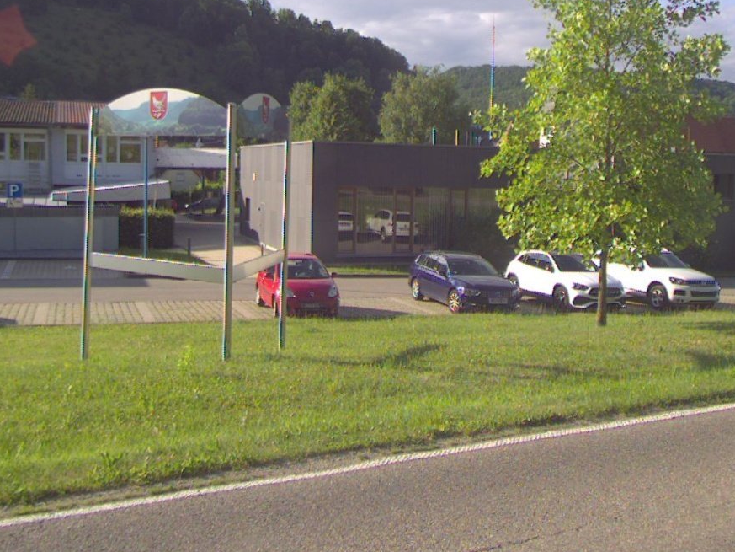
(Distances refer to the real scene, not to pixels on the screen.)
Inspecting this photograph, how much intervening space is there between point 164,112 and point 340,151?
23508 mm

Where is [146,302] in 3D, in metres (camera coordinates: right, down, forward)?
(-5.76, 0.65, 21.51)

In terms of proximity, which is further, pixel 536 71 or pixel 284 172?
pixel 536 71

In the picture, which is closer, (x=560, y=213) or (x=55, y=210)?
(x=560, y=213)

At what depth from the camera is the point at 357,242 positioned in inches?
1471

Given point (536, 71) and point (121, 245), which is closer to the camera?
point (536, 71)

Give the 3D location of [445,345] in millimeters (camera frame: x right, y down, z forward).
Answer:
(1033, 874, 11100)

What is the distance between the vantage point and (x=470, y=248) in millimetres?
34692

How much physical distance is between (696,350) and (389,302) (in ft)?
40.5

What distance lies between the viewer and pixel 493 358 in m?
9.95

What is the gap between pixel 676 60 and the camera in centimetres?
1442

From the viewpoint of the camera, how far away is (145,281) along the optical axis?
1017 inches

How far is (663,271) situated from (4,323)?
58.6 feet

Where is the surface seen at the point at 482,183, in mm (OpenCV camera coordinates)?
(5121, -4014, 37006)

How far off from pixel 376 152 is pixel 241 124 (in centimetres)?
2416

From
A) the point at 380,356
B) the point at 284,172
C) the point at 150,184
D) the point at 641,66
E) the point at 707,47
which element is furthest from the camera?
the point at 150,184

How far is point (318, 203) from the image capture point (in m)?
34.1

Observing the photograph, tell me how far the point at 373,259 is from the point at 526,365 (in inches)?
954

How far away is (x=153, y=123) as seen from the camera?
10.9 metres

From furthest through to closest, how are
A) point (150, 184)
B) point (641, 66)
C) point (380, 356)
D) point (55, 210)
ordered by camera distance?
point (150, 184)
point (55, 210)
point (641, 66)
point (380, 356)

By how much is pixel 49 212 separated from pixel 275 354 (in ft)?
86.4

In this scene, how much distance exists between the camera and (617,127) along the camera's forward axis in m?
14.5

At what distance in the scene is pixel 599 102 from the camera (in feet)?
54.7
